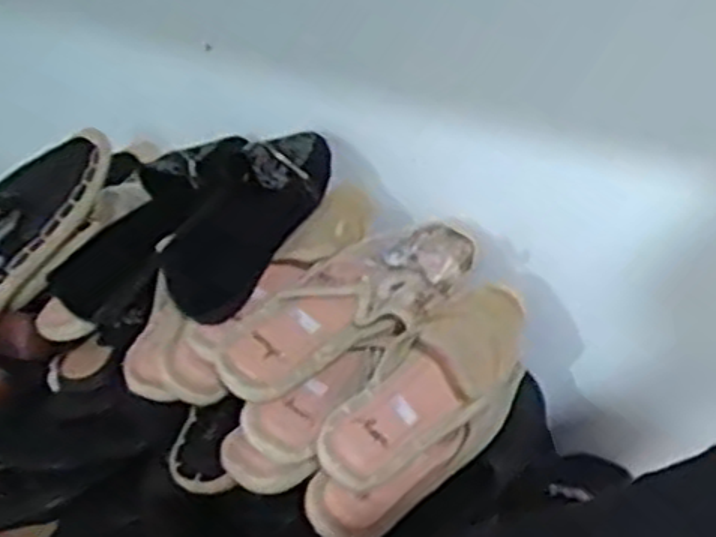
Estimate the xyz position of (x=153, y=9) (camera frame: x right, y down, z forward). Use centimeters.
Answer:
(-17.8, -22.6, 82.3)

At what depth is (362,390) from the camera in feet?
2.29

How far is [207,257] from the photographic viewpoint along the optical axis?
2.574 feet

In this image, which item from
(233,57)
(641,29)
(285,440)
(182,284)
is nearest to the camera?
(285,440)

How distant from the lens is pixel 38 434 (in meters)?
0.81

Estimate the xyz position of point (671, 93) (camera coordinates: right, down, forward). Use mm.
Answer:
(367, -205, 1091)

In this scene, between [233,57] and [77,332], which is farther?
[233,57]

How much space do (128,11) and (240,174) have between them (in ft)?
0.59

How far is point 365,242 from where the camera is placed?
79.5cm

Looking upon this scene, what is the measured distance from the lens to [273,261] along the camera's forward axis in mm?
761

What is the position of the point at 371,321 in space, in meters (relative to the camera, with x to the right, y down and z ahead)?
(0.010, 0.041, 0.728)

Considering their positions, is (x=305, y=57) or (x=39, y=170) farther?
(x=305, y=57)

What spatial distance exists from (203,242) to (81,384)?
0.16m

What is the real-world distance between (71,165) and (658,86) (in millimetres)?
684

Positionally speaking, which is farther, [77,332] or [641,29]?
[641,29]

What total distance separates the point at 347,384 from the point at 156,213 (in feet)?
0.77

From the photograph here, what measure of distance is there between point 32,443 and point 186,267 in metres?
0.21

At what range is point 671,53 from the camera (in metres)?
1.06

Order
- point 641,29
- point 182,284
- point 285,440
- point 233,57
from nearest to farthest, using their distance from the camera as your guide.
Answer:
point 285,440
point 182,284
point 233,57
point 641,29

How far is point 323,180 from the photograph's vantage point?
81.7 centimetres

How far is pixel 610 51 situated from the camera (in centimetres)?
109.2

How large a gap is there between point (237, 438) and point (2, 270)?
0.30m

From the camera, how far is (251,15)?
913mm
